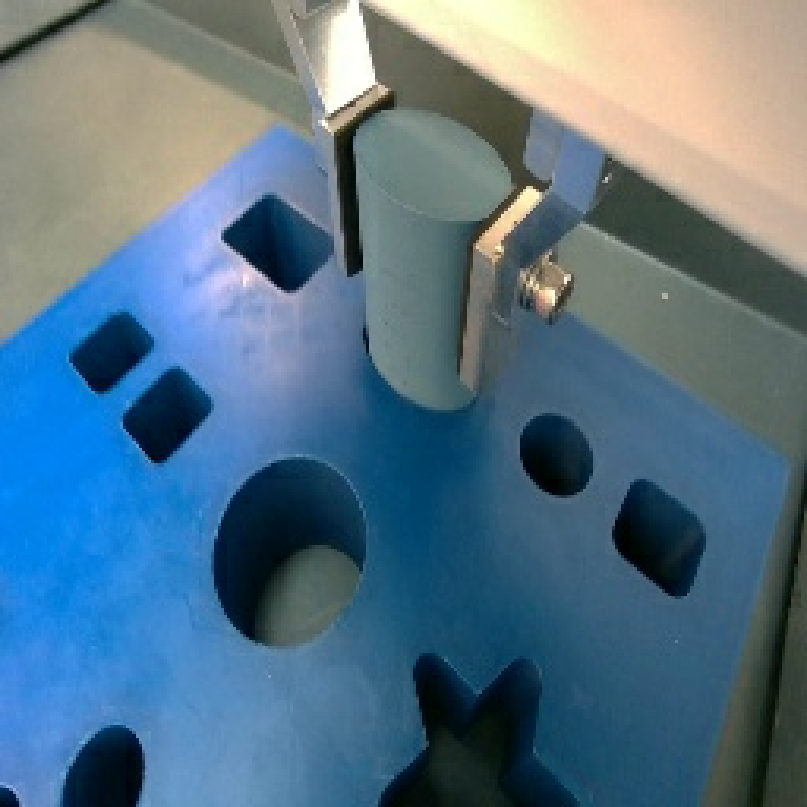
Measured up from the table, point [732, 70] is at 150 millimeters.
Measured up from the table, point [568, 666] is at 47 millimeters.
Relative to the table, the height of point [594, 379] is 49 millimeters.
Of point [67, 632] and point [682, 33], point [682, 33] is higher.
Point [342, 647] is 48 millimeters above the table.
